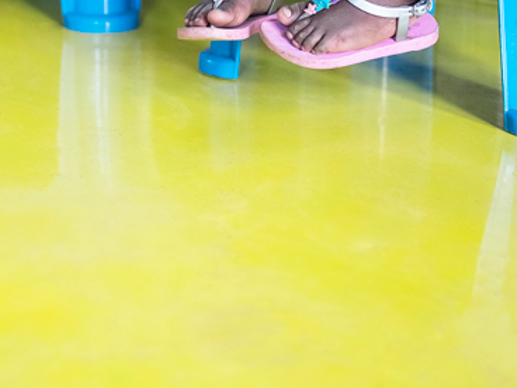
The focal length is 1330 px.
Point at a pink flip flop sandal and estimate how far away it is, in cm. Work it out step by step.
Position in the image: (382, 49)
Edge pixels: (262, 38), (437, 23)
Size in pixels = √((437 − 262)² + (38 − 23)²) = 176 px
True size ≈ 15.7 cm
Depth = focal length × true size / size in pixels = 1330 × 15.7 / 176 = 118.6 cm
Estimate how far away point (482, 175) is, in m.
1.089
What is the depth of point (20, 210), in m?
1.039
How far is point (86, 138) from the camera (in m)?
1.158
